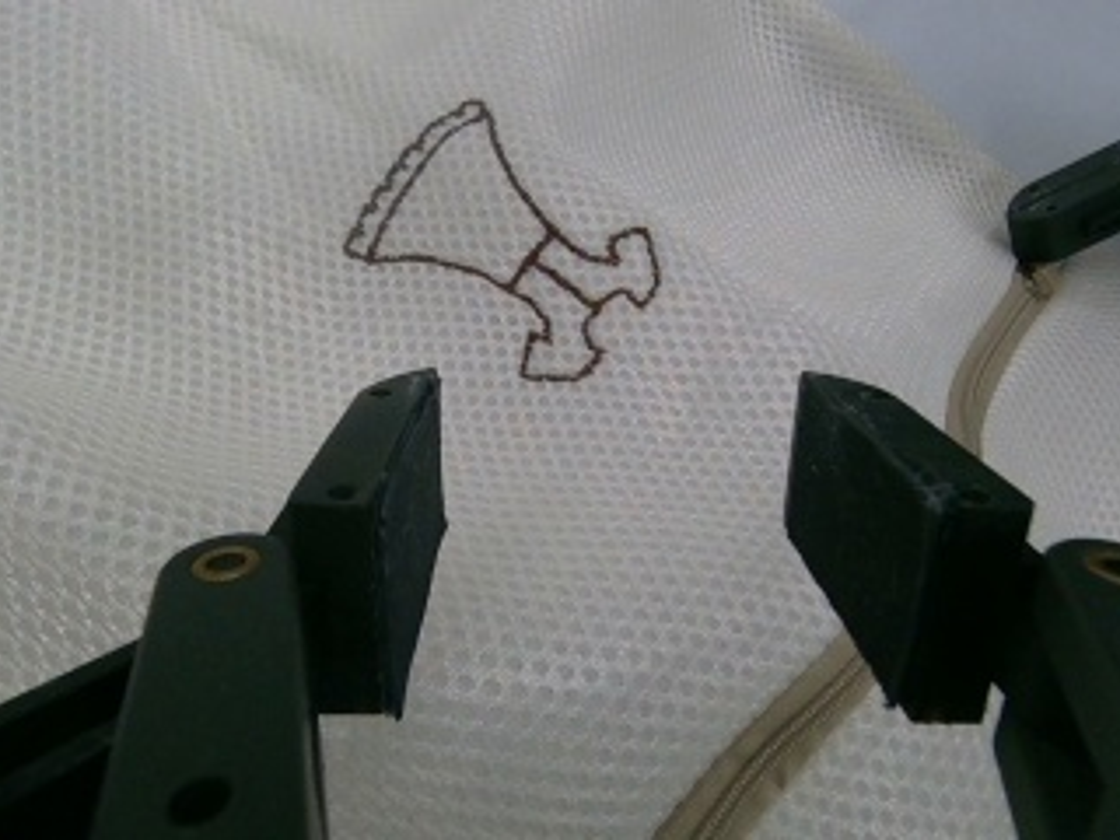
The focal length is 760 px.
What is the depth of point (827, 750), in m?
0.152
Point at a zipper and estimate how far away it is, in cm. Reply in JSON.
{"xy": [761, 761], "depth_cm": 15.0}
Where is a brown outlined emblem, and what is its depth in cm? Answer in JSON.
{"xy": [453, 215], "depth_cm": 19.6}
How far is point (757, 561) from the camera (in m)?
0.166
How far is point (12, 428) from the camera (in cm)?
14.3
